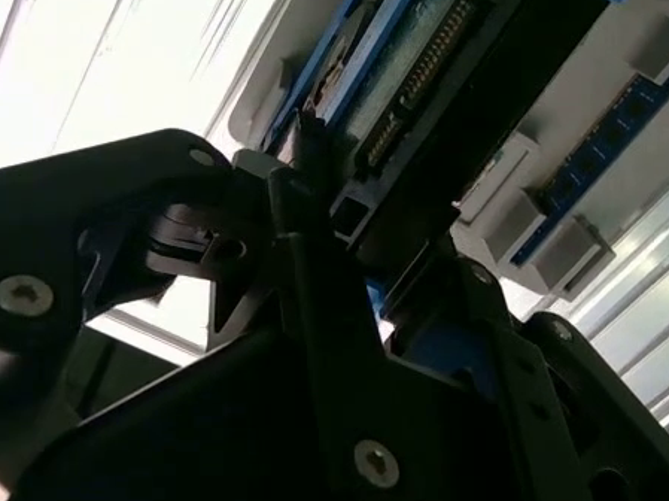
- Please estimate how far the surface at (389, 442) lies from the surface at (550, 131). Answer in mm.
- 253 millimetres
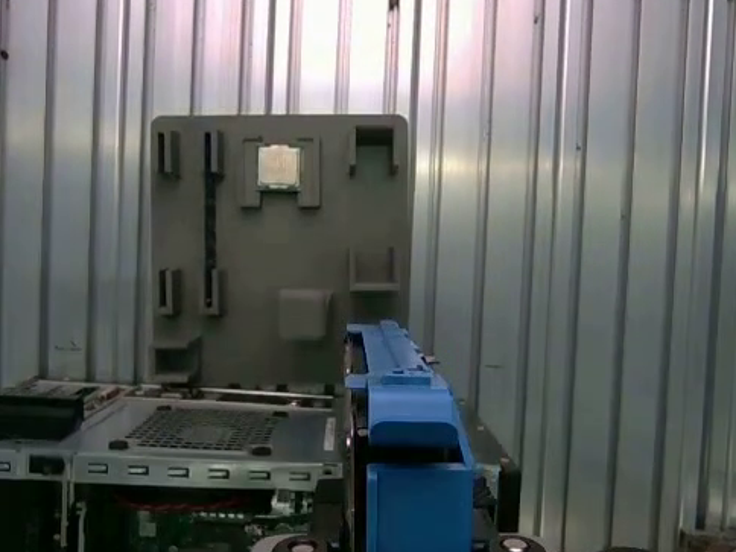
- Please estimate how far the surface at (119, 204) lies from the surface at (484, 374). Answer in mm.
- 334 millimetres
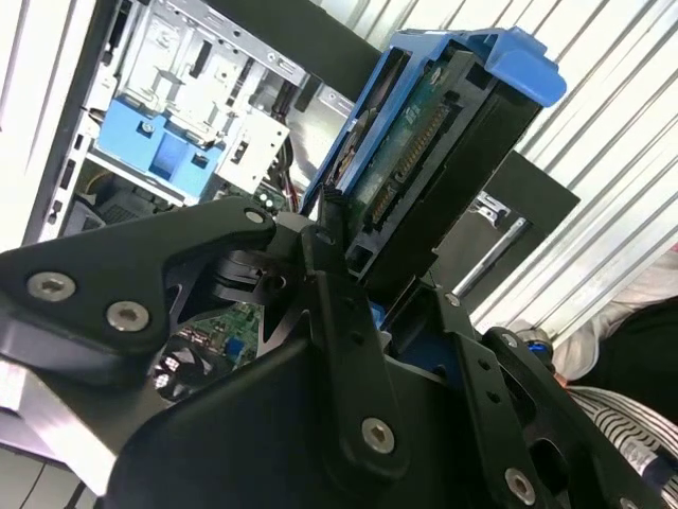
- Please estimate how far the surface at (647, 439) lies from the surface at (397, 461). Answer in mm.
- 971 millimetres
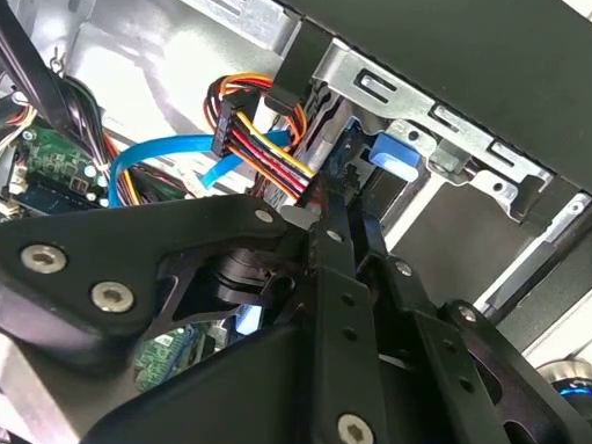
- Please estimate how far the surface at (243, 424) lies from the surface at (110, 89). Answer in mm.
- 285 millimetres
